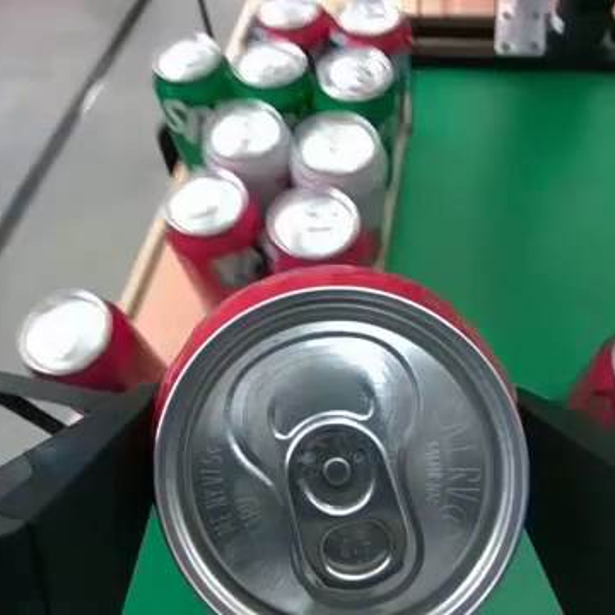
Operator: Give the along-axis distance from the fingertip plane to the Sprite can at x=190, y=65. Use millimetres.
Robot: Something like 369 millimetres.
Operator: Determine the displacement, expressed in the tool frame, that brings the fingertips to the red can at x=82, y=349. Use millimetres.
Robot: Go 122 millimetres left, 71 millimetres down and 190 millimetres forward.
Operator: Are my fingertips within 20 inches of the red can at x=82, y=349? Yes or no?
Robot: yes
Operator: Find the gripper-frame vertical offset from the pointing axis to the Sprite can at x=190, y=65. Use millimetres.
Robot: Move the gripper 89 millimetres up.
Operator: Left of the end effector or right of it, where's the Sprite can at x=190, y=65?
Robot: From what I can see, left.
